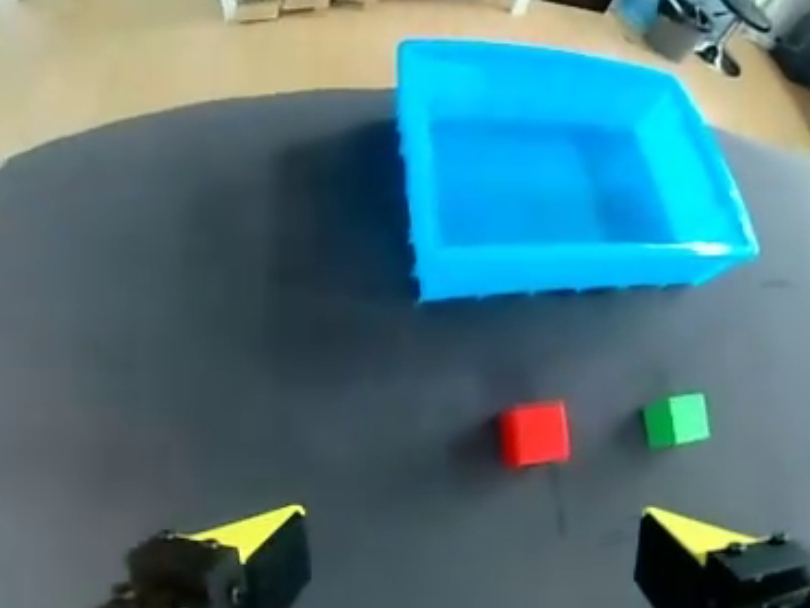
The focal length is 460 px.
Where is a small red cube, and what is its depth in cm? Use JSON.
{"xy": [534, 436], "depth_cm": 24.0}
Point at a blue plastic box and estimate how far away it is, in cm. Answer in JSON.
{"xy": [565, 173], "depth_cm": 32.6}
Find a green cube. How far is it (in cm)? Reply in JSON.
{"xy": [676, 419], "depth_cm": 26.1}
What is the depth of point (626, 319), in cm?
30.6
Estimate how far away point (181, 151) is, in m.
0.273
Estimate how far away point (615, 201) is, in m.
0.330
